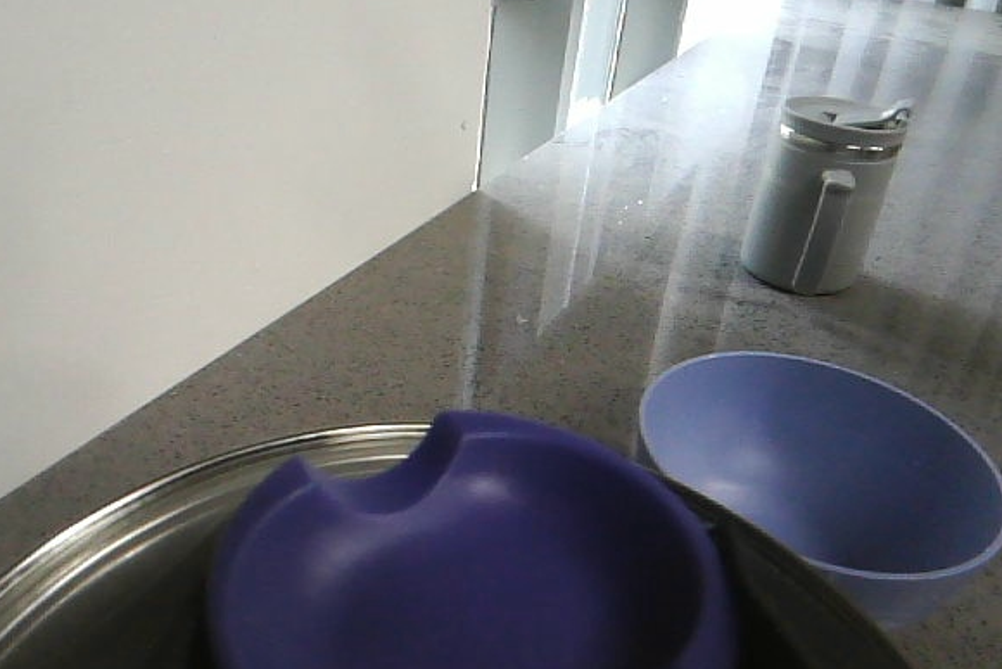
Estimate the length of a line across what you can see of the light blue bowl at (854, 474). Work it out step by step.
Actual span ≈ 15.2 cm
Edges: (685, 363), (981, 567)
Span in the image = √((981 - 685)² + (567 - 363)²) = 359 px
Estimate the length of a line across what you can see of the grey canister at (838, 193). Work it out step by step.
Actual span ≈ 8.0 cm
Edges: (766, 169), (879, 207)
Span in the image = √((879 - 766)² + (207 - 169)²) = 119 px
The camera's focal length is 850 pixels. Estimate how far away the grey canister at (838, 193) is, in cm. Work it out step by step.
Depth = focal length × actual span / span in the image = 850 × 8.0 / 119 = 57.1 cm
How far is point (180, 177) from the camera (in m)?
0.417
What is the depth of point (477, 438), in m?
0.119
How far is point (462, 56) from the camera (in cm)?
64.9
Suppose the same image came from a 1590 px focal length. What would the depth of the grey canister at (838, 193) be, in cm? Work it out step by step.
Depth = focal length × actual span / span in the image = 1590 × 8.0 / 119 = 106.9 cm
